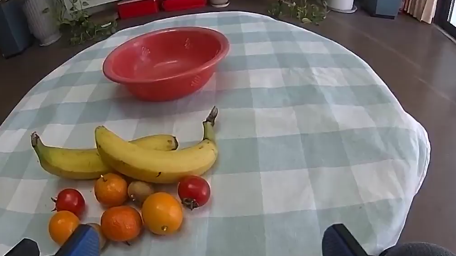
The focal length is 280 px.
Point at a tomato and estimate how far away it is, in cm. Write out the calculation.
Pixel: (192, 190)
Edge pixels: (178, 196), (209, 186)
Apparent size = sqrt((209 - 178)^2 + (196 - 186)^2) = 33 px
True size: about 3.1 cm
Depth = focal length * true size / apparent size = 280 * 3.1 / 33 = 26.3 cm
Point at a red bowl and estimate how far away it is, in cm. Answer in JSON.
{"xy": [162, 65], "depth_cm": 47.6}
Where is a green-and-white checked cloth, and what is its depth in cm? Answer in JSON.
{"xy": [318, 145], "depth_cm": 31.3}
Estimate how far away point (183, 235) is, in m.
0.252
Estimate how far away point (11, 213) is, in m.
0.281
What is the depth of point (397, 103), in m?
0.346
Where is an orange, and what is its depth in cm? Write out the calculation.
Pixel: (162, 213)
Edge pixels: (162, 191), (162, 234)
Apparent size = 234 - 191 = 43 px
True size: about 3.9 cm
Depth = focal length * true size / apparent size = 280 * 3.9 / 43 = 25.4 cm
